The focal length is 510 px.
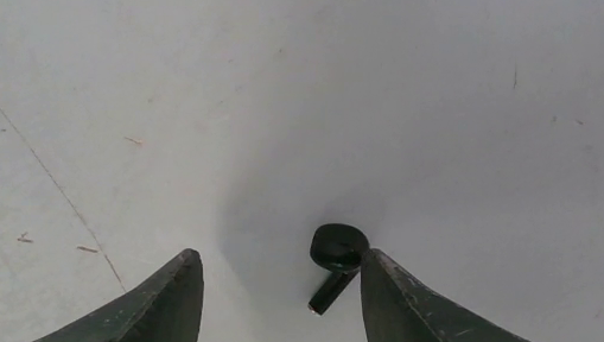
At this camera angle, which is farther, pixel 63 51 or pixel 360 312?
pixel 360 312

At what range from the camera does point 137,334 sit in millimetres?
84

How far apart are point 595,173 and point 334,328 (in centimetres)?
10.0

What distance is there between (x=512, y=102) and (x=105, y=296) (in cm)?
14.3

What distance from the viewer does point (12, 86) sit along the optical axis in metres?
0.15

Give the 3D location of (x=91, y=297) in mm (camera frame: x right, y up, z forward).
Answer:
(-67, -40, 159)

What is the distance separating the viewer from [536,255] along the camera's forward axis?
0.17m

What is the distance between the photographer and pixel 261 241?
16.2 centimetres

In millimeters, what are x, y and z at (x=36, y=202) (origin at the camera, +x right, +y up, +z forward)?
(-81, -10, 153)

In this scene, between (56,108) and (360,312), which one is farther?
(360,312)

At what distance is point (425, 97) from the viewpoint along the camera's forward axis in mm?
161

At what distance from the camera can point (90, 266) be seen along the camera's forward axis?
6.19 inches

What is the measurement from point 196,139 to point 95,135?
0.099 ft

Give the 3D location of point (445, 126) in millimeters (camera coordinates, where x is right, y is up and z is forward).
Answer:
(45, 14, 163)

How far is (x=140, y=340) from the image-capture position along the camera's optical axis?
0.09 m

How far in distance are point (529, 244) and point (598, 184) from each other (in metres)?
0.03

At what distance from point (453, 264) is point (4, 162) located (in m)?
0.15

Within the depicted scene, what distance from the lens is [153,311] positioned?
94 mm

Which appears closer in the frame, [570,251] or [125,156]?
[125,156]

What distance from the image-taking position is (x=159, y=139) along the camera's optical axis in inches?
6.06

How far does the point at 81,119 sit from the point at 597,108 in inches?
6.37
